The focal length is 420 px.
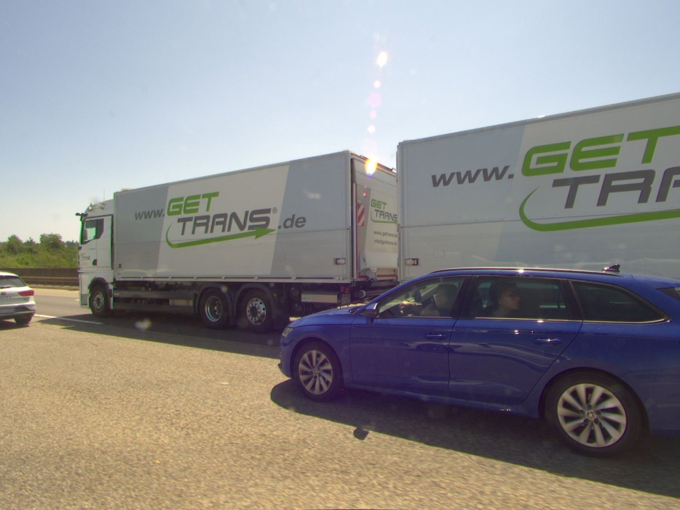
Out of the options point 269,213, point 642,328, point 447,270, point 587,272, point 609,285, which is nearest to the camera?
point 642,328

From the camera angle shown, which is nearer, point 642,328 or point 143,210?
point 642,328

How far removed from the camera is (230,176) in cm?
991

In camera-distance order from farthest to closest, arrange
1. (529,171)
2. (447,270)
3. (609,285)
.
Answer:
1. (529,171)
2. (447,270)
3. (609,285)

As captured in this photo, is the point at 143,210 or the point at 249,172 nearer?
the point at 249,172

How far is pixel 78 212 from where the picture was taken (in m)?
13.4

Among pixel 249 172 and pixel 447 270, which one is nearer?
pixel 447 270

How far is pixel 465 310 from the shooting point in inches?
152

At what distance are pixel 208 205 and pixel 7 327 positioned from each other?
6.03 meters

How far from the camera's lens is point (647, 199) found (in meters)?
5.49

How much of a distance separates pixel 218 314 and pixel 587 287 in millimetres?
8760

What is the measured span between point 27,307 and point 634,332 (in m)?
13.0

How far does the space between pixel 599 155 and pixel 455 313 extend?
12.5ft

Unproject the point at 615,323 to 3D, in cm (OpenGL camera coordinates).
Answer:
(216, -52, -319)

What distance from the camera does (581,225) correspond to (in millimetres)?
5909

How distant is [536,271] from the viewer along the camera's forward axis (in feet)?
12.6

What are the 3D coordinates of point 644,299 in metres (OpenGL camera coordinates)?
(2.37, -0.34, -3.18)

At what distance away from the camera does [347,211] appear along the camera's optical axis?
824cm

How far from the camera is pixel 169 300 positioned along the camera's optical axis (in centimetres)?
1355

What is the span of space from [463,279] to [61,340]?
8518mm

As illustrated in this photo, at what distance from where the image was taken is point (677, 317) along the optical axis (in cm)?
308

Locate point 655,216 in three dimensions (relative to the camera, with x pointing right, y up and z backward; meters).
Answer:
(4.20, 0.49, -5.44)

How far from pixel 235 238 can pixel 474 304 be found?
23.0ft
